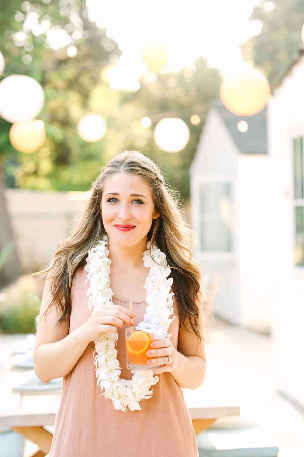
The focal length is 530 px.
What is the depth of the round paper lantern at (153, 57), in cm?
544.1
